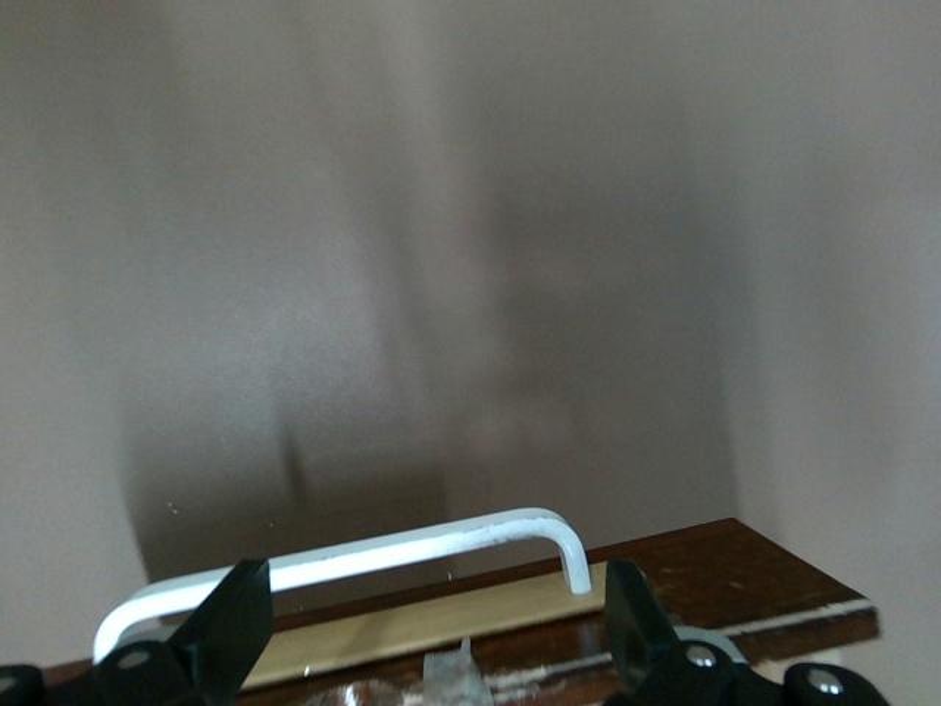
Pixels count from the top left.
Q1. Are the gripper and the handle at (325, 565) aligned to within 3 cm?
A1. no

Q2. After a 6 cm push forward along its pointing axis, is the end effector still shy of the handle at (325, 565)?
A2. no

